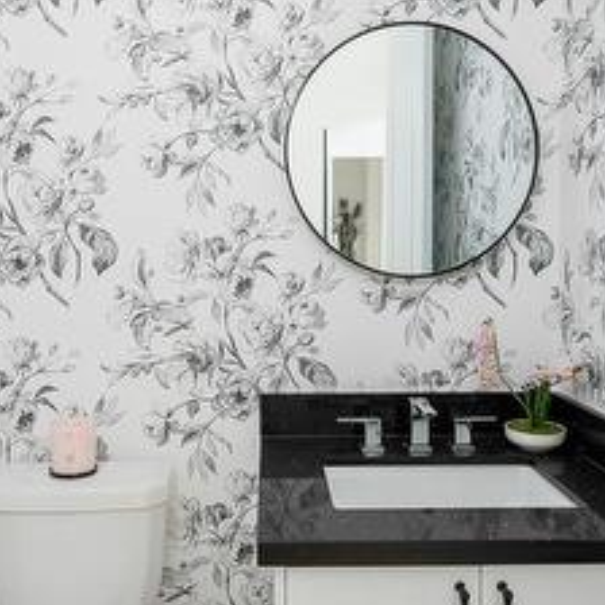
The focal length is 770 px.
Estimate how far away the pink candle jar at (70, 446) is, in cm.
167.1
